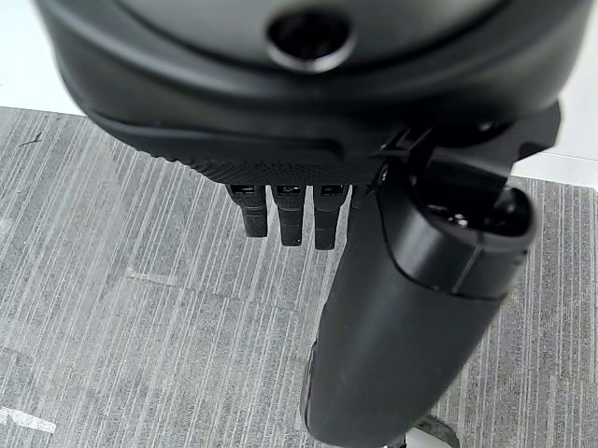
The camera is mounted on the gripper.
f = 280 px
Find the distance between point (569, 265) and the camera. It's roughly 23.5 inches from the lens.
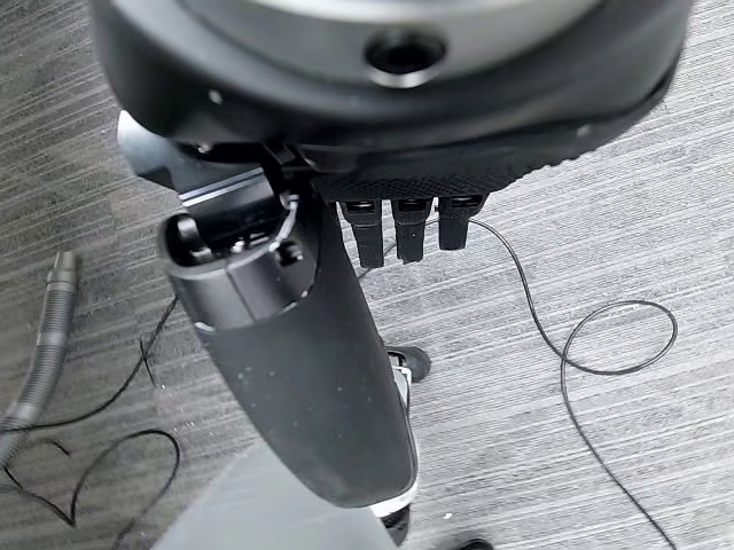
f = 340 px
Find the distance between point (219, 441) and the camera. It's roughly 23.0 inches from the lens.
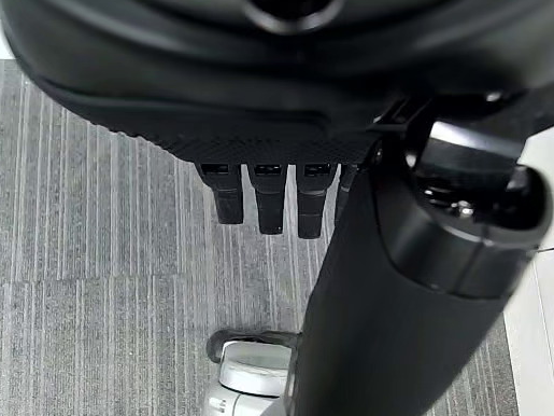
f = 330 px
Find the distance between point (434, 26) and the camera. It's roughly 2.0 inches from the lens.
